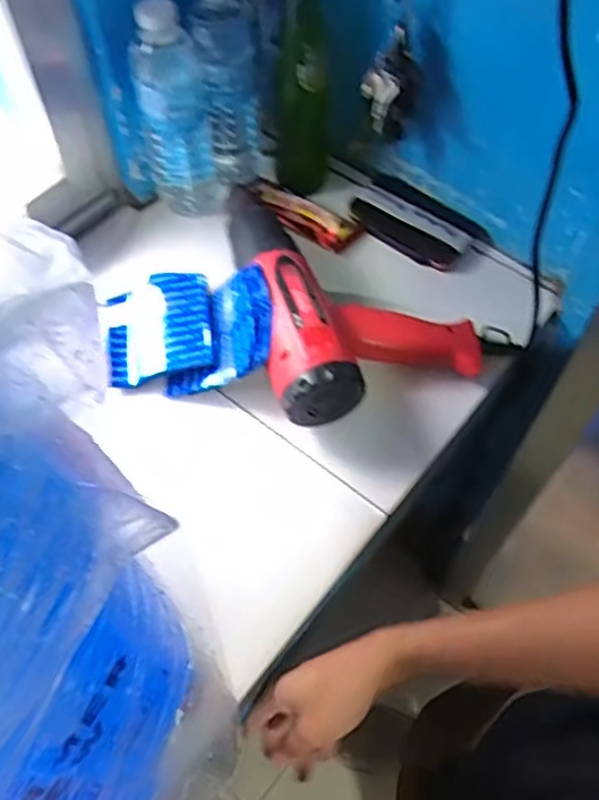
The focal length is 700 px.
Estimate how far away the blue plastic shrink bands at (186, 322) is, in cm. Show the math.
Edges: (100, 327), (271, 327)
Real size ≈ 15.2 cm
Apparent size = 271 − 100 = 171 px
Depth = focal length × real size ÷ apparent size = 700 × 15.2 ÷ 171 = 62.2 cm
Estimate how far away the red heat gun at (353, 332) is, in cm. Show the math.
Edges: (234, 186), (507, 353)
Real size ≈ 30.1 cm
Apparent size = √((507 − 234)² + (353 − 186)²) = 320 px
Depth = focal length × real size ÷ apparent size = 700 × 30.1 ÷ 320 = 65.8 cm
